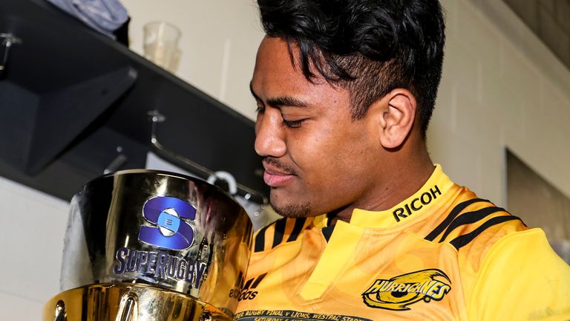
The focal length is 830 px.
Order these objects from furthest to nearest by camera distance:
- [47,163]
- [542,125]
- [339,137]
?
[542,125], [47,163], [339,137]

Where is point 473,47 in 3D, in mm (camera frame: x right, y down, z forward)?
(578, -346, 2553)

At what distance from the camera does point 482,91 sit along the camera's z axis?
2551 millimetres

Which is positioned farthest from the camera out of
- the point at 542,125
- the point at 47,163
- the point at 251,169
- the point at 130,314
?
the point at 542,125

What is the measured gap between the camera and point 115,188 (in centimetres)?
94

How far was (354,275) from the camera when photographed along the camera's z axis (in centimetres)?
106

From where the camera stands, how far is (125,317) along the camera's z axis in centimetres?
88

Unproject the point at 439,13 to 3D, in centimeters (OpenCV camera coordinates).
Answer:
(22, -21, 119)

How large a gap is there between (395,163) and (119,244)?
0.41 metres

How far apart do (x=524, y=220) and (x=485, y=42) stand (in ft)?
1.86

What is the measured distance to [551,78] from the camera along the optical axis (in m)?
3.00

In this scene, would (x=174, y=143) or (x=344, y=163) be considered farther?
(x=174, y=143)

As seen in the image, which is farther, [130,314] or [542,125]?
[542,125]

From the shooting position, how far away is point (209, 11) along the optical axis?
5.77 feet

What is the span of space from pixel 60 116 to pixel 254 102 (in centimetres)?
53

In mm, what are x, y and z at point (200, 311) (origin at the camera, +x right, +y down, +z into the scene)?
(-94, 169, 932)

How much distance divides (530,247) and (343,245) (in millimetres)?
257

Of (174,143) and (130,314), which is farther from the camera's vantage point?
(174,143)

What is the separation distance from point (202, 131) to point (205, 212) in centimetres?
59

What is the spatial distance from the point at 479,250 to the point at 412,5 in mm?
359

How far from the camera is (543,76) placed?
116 inches

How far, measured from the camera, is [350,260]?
3.56 feet

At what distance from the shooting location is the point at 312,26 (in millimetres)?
1104
